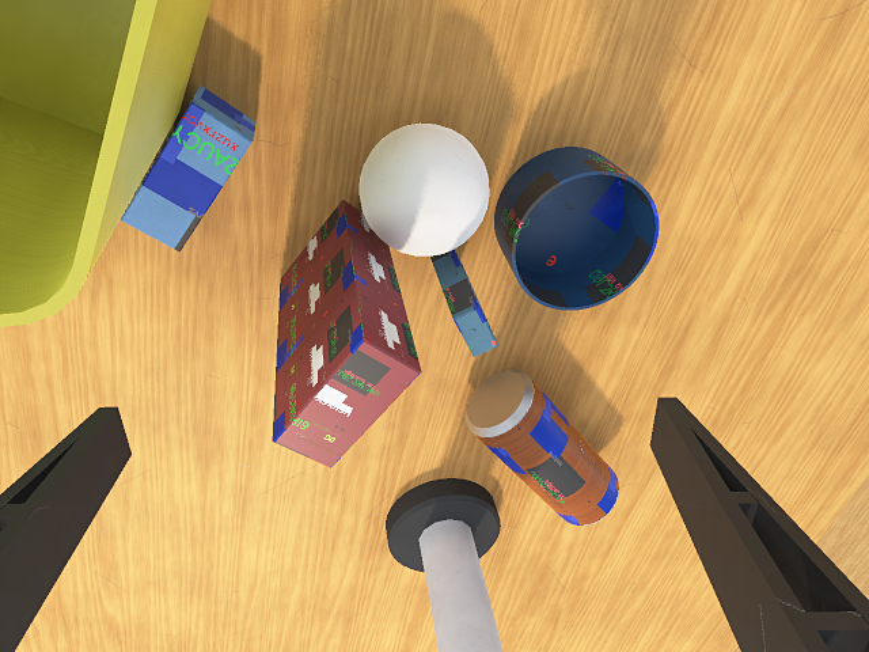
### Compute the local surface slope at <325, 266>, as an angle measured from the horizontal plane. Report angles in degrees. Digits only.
90

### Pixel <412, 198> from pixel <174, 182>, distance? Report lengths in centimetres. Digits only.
11.4

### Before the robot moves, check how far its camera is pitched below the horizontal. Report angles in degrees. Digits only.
55

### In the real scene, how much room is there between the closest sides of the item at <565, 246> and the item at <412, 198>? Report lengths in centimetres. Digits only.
1.9

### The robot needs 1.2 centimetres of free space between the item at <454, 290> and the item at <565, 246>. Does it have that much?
yes

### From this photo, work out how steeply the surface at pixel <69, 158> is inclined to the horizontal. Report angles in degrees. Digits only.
90

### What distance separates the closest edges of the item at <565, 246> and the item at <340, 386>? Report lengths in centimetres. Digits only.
6.5

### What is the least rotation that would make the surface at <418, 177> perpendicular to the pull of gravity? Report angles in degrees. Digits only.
36

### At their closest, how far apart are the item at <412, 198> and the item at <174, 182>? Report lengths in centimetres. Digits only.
5.4

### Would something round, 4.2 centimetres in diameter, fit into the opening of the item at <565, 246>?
yes

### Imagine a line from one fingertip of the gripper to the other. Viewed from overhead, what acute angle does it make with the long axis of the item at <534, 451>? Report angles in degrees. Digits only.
54

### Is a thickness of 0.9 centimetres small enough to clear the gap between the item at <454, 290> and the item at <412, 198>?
no

